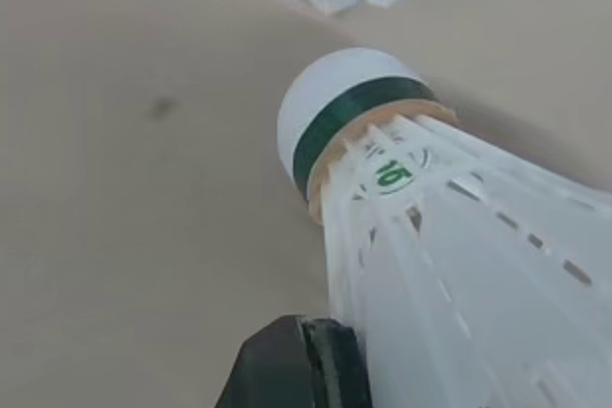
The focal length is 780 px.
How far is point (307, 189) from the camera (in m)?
0.116
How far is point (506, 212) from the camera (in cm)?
10.3
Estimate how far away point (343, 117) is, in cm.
11.2
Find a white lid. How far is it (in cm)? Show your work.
Pixel: (337, 74)
Edge pixels: (279, 149), (387, 56)
Span in the image = √((387 − 279)² + (149 − 56)²) = 143 px
Real span ≈ 2.2 cm
Distance from the camera = focal length × real span / span in the image = 780 × 2.2 / 143 = 12.0 cm
